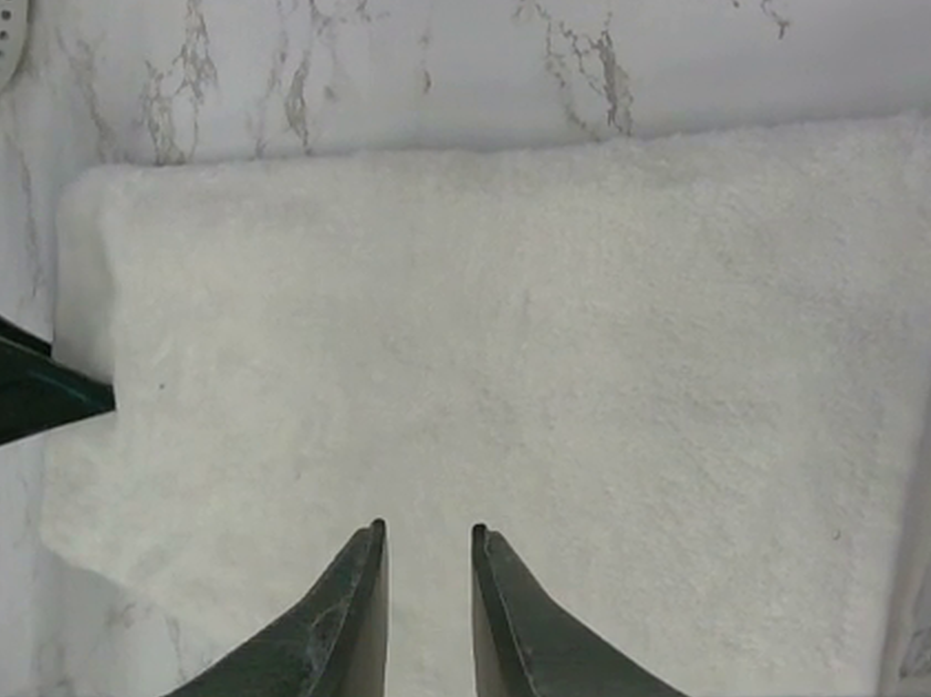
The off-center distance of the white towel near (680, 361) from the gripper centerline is seven centimetres to the right.
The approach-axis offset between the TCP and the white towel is eight centimetres.
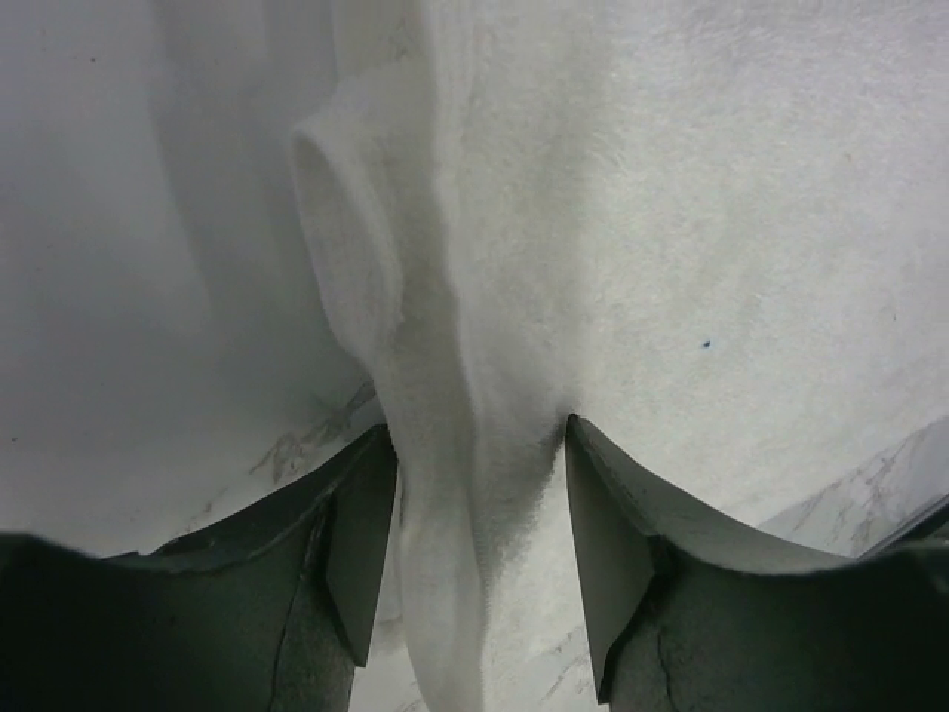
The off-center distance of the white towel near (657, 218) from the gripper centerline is four centimetres to the right.
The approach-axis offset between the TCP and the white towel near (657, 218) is three centimetres.
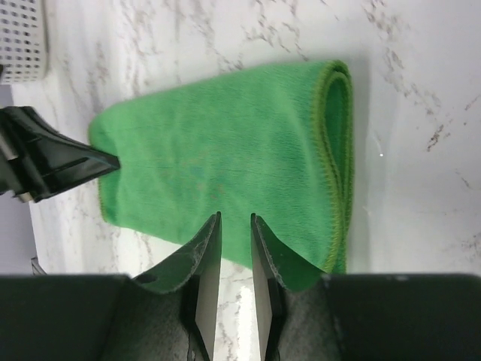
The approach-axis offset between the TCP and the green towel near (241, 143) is seven centimetres.
